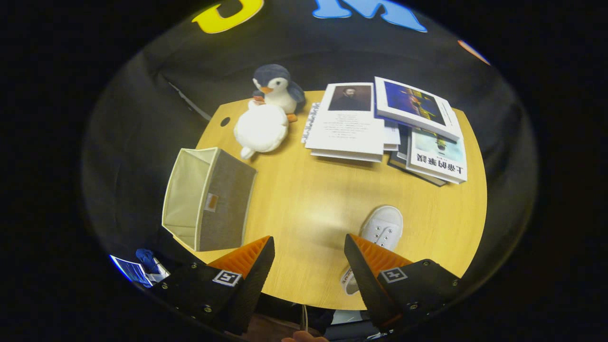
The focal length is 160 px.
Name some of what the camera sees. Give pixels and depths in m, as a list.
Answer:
- round wooden table [313,200]: 0.380 m
- white canvas shoe [382,228]: 0.263 m
- open grey fabric storage box [209,204]: 0.268 m

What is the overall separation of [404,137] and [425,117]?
8.0 centimetres

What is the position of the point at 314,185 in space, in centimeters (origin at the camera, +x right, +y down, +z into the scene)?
(1.4, 2.3, 39.4)

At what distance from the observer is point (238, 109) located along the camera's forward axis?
0.616m

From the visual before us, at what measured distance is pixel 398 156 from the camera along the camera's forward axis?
0.996ft

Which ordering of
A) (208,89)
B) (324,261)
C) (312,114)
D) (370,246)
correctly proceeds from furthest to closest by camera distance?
(208,89), (312,114), (324,261), (370,246)

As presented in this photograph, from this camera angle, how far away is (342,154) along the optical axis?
1.061 feet

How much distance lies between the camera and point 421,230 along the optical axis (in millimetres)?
286

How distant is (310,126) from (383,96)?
21.4cm

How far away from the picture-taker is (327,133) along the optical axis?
1.070ft

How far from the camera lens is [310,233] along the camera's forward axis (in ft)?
1.150

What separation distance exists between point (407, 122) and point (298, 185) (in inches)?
12.47

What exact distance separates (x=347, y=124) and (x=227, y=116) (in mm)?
595

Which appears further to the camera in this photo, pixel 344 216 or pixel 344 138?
pixel 344 216

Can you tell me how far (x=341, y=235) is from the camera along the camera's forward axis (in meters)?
0.332

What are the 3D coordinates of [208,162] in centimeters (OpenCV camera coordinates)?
(-32.0, -5.3, 42.4)

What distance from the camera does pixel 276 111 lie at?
375 mm

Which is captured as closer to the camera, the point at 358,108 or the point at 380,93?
the point at 380,93
